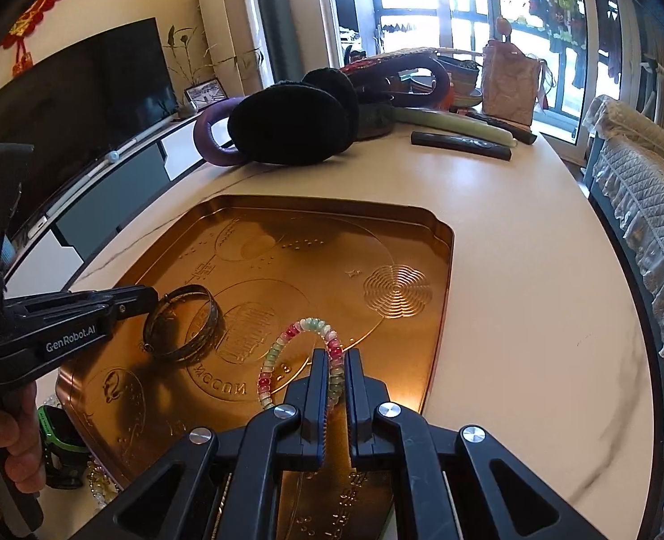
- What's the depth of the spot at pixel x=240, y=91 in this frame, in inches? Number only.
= 52.5
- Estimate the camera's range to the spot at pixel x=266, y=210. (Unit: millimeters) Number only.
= 258
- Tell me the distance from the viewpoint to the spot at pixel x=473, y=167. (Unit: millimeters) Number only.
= 287
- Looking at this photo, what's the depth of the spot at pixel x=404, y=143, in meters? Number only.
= 0.357
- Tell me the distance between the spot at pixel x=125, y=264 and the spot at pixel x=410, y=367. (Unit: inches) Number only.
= 11.7
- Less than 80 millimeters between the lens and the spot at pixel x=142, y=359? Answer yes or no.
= no
